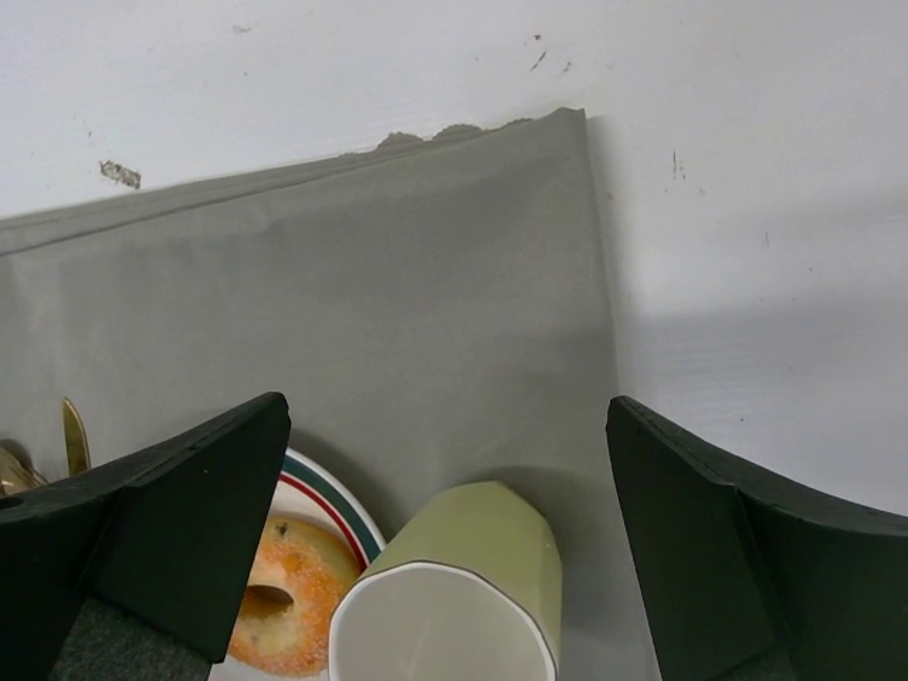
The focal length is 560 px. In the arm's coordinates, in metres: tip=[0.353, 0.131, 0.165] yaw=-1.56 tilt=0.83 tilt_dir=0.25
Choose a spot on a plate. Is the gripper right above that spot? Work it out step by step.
Plate: pixel (309, 495)
Spot straight below the gripper: (524, 357)
Gap right in the picture ≈ -0.118 m
Gap up in the picture ≈ -0.080 m
Picture right, in the arm's axes = (cos(yaw), sin(yaw)) = (cos(-1.56), sin(-1.56)) = (0.011, -1.000)
Picture up, in the arm's axes = (-sin(yaw), cos(yaw)) = (1.000, 0.011)
Move = gap right × picture right + gap up × picture up = -0.118 × (0.011, -1.000) + (-0.080) × (1.000, 0.011) = (-0.081, 0.117) m
Goal = tip + move = (0.353, 0.131) + (-0.081, 0.117) = (0.272, 0.248) m
Length of the move = √((-0.081)² + 0.117²) = 0.142 m
Lined up (within 0.02 m)? 0.142 ≥ 0.02, so no
